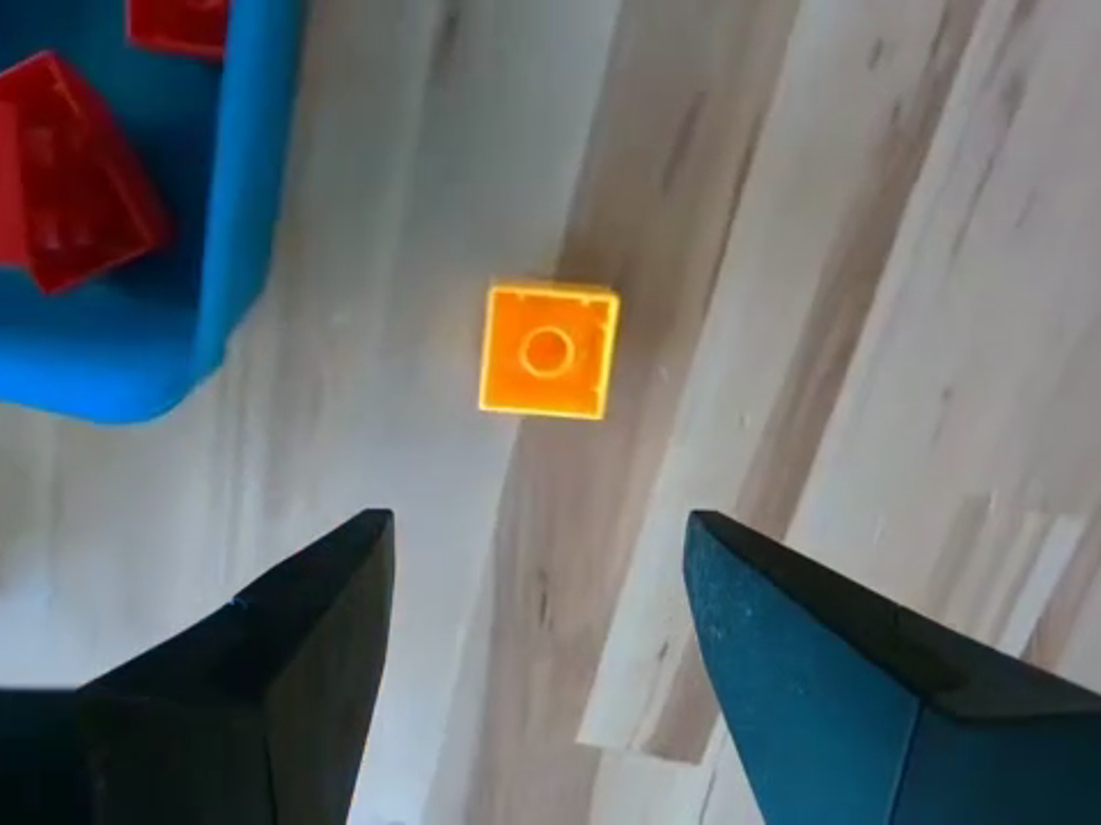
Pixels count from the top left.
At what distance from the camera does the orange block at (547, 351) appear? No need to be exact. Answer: 0.19 meters
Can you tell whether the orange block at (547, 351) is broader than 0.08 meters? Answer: no
